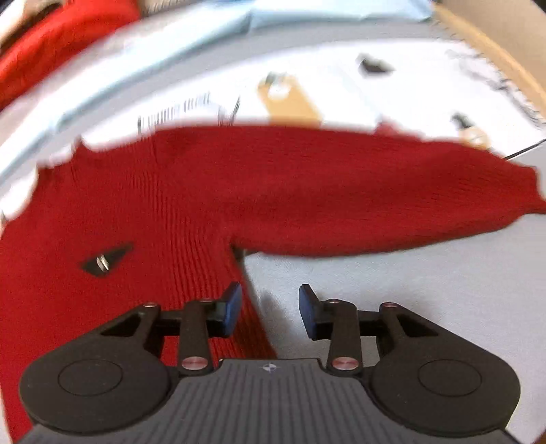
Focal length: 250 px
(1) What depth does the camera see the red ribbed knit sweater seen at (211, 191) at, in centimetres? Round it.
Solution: I'd estimate 24 cm.
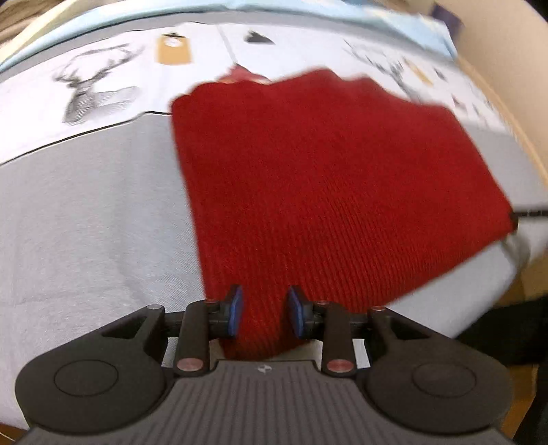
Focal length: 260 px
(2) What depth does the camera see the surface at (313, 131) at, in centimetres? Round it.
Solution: I'd estimate 23 cm.
